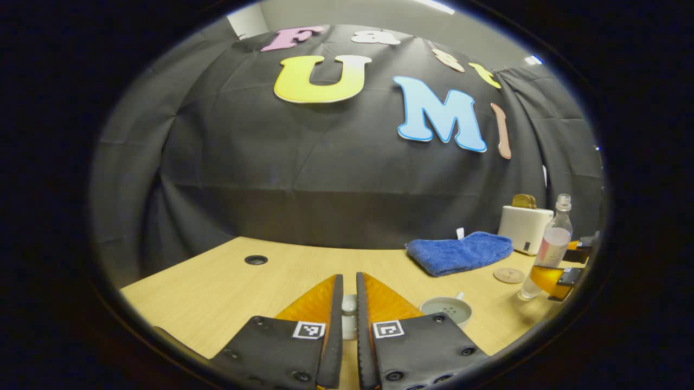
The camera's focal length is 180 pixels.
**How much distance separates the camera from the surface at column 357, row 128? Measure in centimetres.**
Approximately 49 centimetres.

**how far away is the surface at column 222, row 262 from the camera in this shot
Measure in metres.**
Approximately 0.31 metres.

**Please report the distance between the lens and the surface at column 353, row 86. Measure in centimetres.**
Approximately 47 centimetres.

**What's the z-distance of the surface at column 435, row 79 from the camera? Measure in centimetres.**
Approximately 49 centimetres.

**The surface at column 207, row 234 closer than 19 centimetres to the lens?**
No.

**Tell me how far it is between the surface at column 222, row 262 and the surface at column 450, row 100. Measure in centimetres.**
Approximately 96 centimetres.

